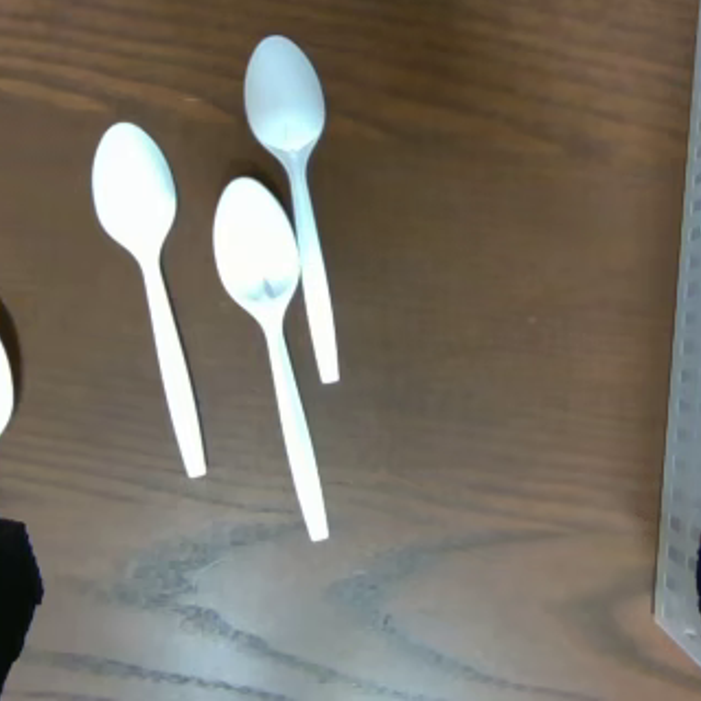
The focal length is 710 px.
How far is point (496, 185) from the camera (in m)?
0.347
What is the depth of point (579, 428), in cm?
34.0
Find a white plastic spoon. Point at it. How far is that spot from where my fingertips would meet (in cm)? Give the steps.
Where the fingertips would meet: at (351, 560), depth ≈ 9.5 cm
White plastic spoon: at (281, 86), depth ≈ 33.7 cm
Forward = object depth - fingertip depth = 33.7 - 9.5 = 24.2 cm
Right of the fingertips ≈ -3.5 cm
Down from the fingertips ≈ -13.9 cm
Distance = sqrt(forward^2 + right^2 + down^2) = sqrt(24.2^2 + (-3.5)^2 + (-13.9)^2) = 28.1 cm
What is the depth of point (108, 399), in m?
0.326
